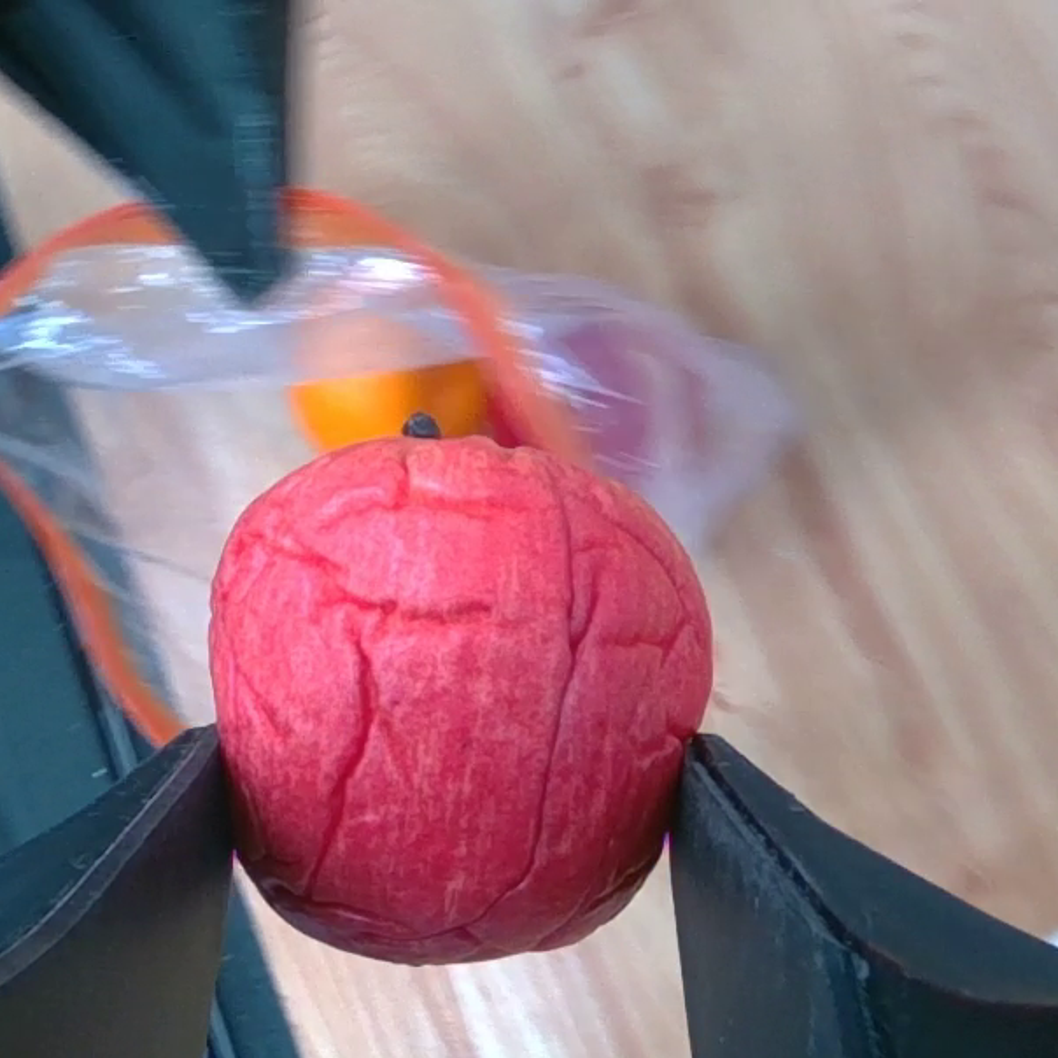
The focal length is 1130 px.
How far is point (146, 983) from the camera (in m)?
0.103
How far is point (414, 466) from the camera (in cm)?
12.7
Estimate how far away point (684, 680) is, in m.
0.130
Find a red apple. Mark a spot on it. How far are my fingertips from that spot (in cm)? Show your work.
Where the fingertips would meet: at (439, 757), depth ≈ 14.9 cm
Red apple: at (461, 691), depth ≈ 11.8 cm
Ahead = object depth - fingertip depth = 11.8 - 14.9 = -3.1 cm
Right of the fingertips ≈ 0.2 cm
Down from the fingertips ≈ -1.0 cm
Total distance = √(ahead² + right² + down²) = √((-3.1)² + 0.2² + (-1.0)²) = 3.3 cm
